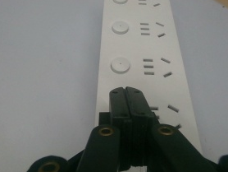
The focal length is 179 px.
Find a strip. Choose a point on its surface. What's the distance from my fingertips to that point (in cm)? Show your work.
Where the fingertips would meet: pixel (118, 101), depth ~ 11.2 cm
Strip: pixel (144, 45), depth ~ 15.0 cm
Ahead = object depth - fingertip depth = 15.0 - 11.2 = 3.8 cm
Right of the fingertips ~ 2.5 cm
Down from the fingertips ~ -4.5 cm
Straight-line distance = sqrt(ahead**2 + right**2 + down**2) = sqrt(3.8**2 + 2.5**2 + (-4.5)**2) = 6.4 cm
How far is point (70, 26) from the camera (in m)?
0.206
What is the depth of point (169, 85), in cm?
13.1
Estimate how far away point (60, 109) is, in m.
0.154
